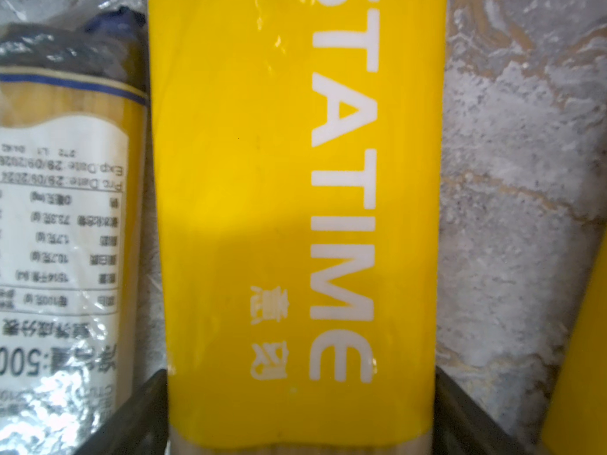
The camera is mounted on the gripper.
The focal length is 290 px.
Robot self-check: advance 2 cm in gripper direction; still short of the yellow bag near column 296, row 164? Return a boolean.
false
